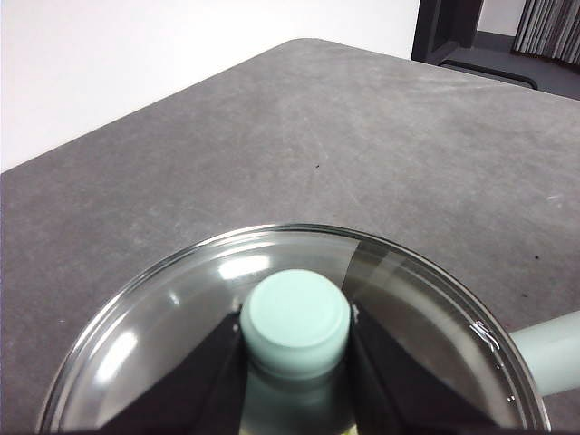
- For my depth test, please say which of pixel (x=201, y=323) and pixel (x=459, y=117) is the farther object.
- I think pixel (x=459, y=117).
- For my depth test, please say which of pixel (x=565, y=398) and pixel (x=77, y=115) is the farther object.
- I think pixel (x=77, y=115).
- From this vantage point, how far off is pixel (x=561, y=121), in millimetres?
- Roughly 565 millimeters from the viewpoint.
- How far does pixel (x=172, y=153) lie from the point of view of this shot, in millimetres?
- Somewhere near 509 millimeters.
